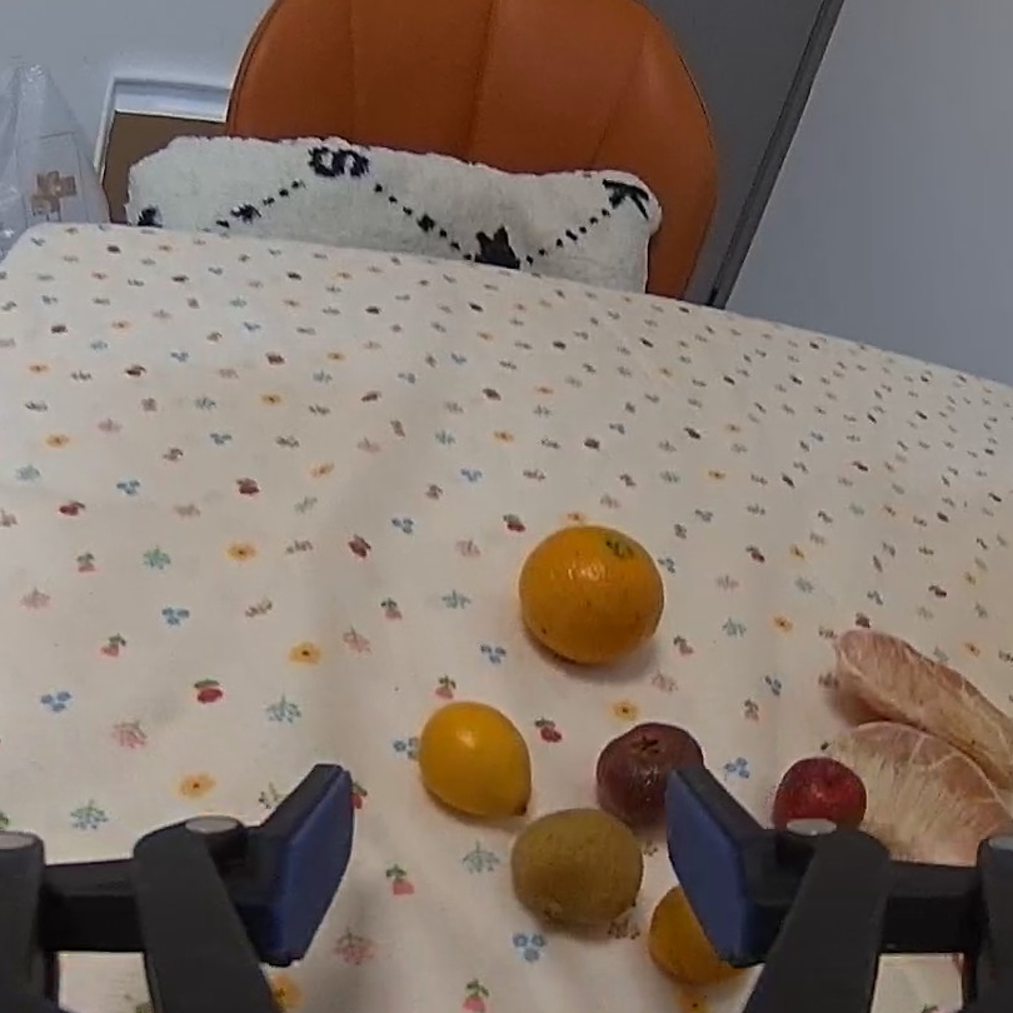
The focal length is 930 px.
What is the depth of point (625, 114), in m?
0.844
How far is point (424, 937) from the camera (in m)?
0.181
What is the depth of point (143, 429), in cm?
29.1
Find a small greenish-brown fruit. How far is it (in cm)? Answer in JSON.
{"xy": [578, 866], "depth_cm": 18.4}
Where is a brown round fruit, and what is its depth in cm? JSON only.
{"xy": [822, 787], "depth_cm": 22.1}
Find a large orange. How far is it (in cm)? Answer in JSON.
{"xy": [592, 594], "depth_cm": 24.6}
